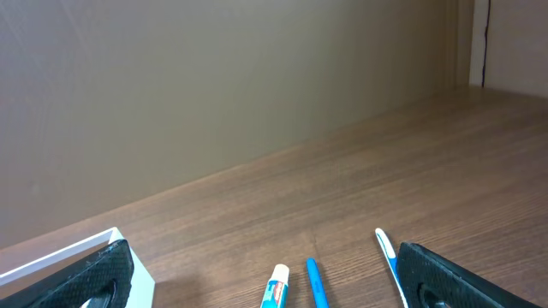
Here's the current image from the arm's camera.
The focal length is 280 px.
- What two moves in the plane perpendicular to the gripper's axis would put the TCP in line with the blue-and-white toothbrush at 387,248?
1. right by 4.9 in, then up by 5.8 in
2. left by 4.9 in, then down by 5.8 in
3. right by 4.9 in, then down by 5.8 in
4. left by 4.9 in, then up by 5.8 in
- 3. right by 4.9 in, then down by 5.8 in
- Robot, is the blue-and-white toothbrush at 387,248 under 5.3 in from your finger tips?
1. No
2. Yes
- 1. No
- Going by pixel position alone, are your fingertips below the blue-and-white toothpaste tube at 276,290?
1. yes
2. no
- 2. no
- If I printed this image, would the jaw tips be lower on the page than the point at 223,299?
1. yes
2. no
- 2. no
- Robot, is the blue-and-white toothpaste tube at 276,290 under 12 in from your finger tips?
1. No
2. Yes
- 2. Yes
